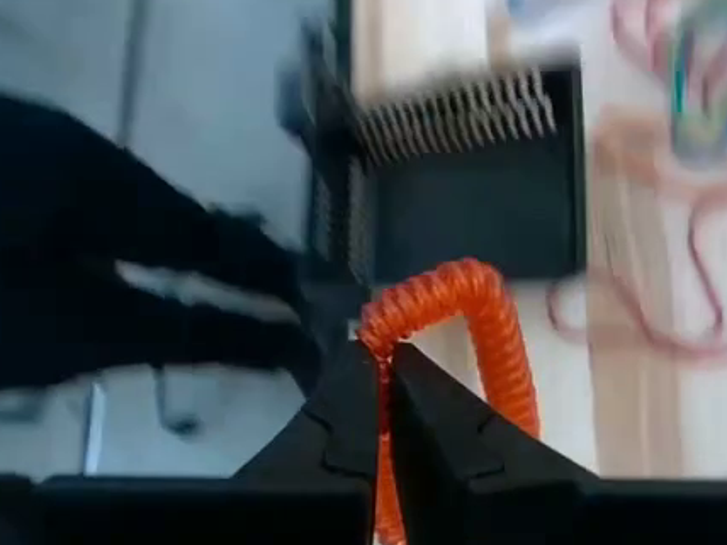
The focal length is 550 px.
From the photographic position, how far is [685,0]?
0.971 feet

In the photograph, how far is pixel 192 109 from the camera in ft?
6.04

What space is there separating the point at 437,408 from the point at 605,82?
289mm

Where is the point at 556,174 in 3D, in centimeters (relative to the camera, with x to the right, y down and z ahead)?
(10.5, -5.4, 31.0)

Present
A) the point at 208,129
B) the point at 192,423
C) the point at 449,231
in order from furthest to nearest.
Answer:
the point at 208,129
the point at 192,423
the point at 449,231

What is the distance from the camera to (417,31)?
0.38 m

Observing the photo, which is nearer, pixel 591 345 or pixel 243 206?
pixel 591 345

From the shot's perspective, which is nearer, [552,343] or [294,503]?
[294,503]

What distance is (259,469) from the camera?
60 mm

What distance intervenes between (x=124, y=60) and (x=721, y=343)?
7.657 ft

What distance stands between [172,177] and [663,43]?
68.35 inches

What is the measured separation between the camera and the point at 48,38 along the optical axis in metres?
2.48

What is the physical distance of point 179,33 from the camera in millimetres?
1969

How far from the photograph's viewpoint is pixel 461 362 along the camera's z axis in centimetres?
31.9

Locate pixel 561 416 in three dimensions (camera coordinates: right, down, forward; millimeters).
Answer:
(100, 73, 286)

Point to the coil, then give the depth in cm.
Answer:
(376, 340), 10.4 cm

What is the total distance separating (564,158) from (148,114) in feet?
6.41

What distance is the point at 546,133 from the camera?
0.32m
